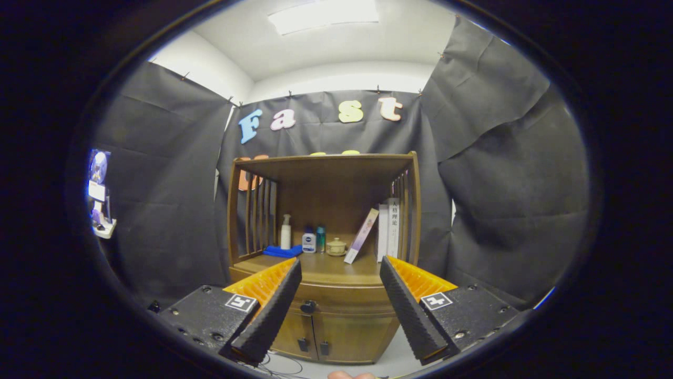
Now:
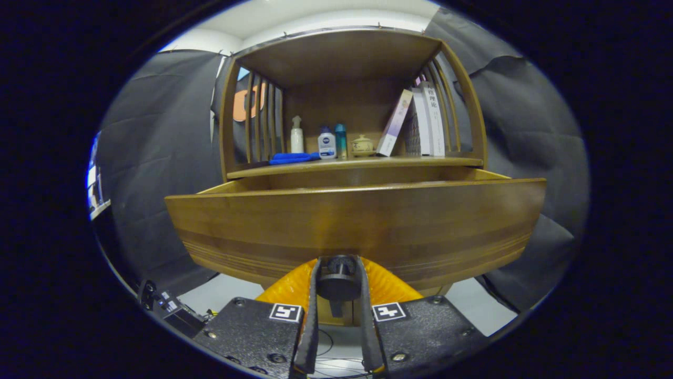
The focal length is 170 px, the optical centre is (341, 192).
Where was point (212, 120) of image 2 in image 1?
[216, 179]
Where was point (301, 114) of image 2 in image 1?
[290, 211]
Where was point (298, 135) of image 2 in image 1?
[287, 231]
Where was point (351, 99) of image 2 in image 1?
[332, 203]
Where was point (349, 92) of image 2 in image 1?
[332, 196]
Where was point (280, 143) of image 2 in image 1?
[273, 233]
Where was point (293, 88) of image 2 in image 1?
[285, 182]
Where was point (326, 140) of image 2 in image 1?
[308, 239]
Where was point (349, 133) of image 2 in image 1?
[328, 234]
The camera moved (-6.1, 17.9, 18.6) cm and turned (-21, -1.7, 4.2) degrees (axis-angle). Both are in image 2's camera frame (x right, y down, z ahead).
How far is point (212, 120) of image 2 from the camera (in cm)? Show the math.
Same point in image 1: (216, 179)
Lens distortion: too large to triangulate
Estimated depth ≈ 87.5 cm
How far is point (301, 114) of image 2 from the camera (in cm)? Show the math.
Same point in image 1: (290, 211)
Lens distortion: too large to triangulate
Estimated depth ≈ 58.0 cm
